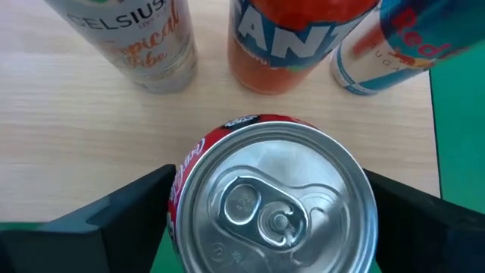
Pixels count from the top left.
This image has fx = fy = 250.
Question: Seen through the front of a slide of this image, which side holds the Red Bull can seen at x=394, y=45, right or left?
Answer: Right

Question: If the Red Bull can seen at x=394, y=45 slid sideways at a constant speed, which way, left or right, would get it out of the photo sooner?
Answer: Right

